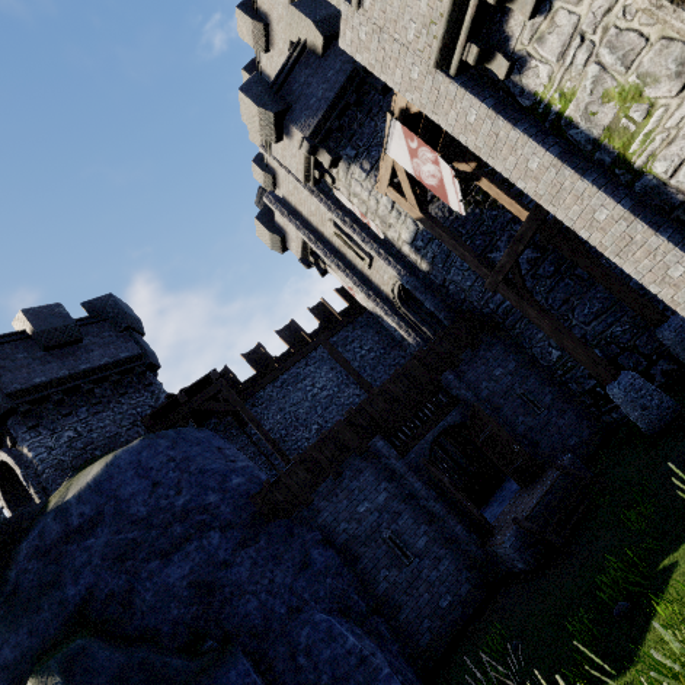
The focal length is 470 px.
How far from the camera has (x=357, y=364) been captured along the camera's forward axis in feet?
72.4

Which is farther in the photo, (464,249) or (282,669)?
(464,249)

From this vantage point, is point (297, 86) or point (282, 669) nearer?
point (282, 669)

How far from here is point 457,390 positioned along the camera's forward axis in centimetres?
1407

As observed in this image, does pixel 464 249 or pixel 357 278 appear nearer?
pixel 464 249

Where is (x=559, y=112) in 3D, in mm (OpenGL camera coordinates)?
(3750, 3961, -7597)

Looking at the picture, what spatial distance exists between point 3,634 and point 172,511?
13.0 feet

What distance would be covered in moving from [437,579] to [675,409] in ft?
23.3

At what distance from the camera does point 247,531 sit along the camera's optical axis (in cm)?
1178

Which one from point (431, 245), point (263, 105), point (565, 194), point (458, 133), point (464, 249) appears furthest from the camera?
point (263, 105)

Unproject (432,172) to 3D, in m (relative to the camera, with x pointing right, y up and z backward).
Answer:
(2.26, 4.21, -11.20)

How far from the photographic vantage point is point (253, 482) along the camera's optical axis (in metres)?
13.2

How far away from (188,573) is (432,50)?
39.5 feet

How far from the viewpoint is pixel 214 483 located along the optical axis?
42.3 ft

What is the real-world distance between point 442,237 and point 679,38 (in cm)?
719

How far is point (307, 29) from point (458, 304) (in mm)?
10976

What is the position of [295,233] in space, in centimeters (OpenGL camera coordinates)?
(-209, 518, -2204)

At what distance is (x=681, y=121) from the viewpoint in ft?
20.6

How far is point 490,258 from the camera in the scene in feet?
48.1

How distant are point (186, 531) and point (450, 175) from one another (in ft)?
34.9

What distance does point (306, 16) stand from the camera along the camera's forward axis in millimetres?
15728

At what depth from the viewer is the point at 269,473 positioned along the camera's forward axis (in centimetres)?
1953

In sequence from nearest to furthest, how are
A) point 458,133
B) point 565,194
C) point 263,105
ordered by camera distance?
point 565,194 < point 458,133 < point 263,105
